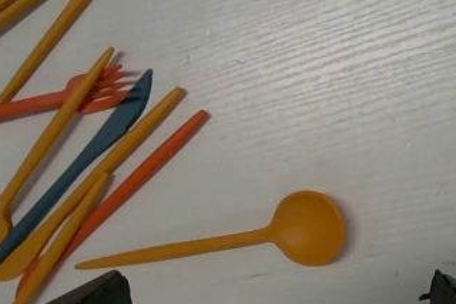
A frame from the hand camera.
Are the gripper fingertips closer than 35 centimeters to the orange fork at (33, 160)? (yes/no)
yes

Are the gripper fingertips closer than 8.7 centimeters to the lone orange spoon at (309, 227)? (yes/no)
no

